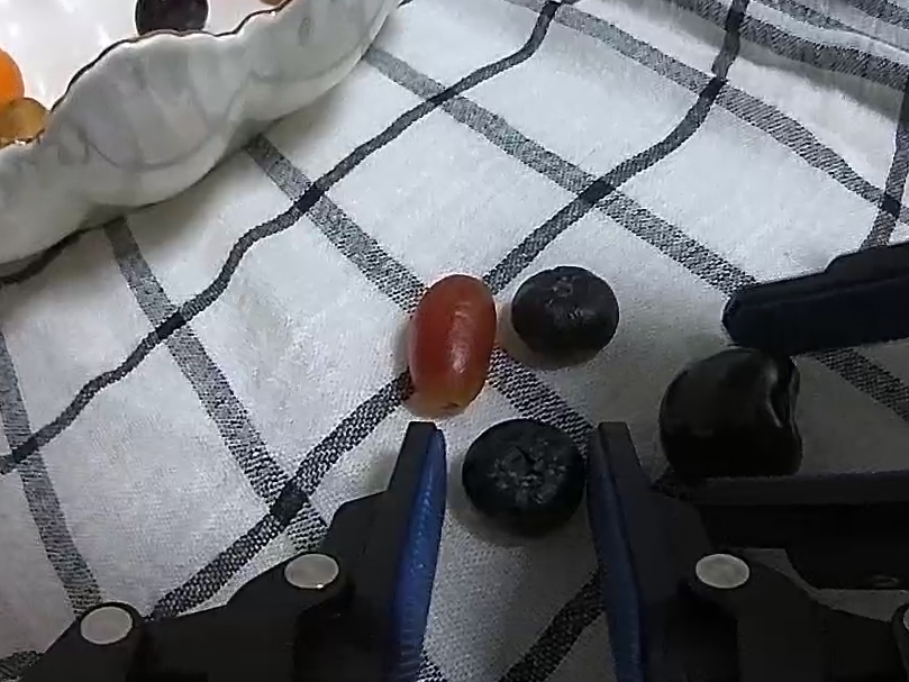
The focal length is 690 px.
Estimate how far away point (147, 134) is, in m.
0.132
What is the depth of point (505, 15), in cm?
23.2
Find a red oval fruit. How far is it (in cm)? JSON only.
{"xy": [456, 316], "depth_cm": 14.1}
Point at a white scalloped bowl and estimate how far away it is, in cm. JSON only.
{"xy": [144, 112], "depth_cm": 12.6}
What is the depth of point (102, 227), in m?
0.179
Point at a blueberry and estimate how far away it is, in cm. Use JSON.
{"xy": [519, 473], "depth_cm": 11.9}
